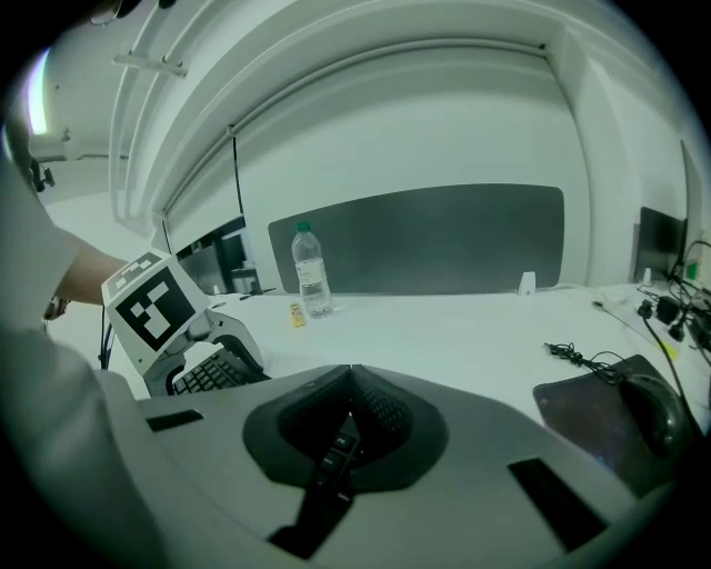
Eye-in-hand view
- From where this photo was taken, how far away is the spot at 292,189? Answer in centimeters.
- 72.0 centimeters
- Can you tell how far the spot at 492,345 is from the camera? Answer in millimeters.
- 201 millimeters
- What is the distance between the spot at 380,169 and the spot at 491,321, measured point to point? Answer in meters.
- 0.620 meters
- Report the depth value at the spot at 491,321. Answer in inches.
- 9.8 inches
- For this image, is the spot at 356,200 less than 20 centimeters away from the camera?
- nope
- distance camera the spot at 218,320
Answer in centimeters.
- 16.6 centimeters
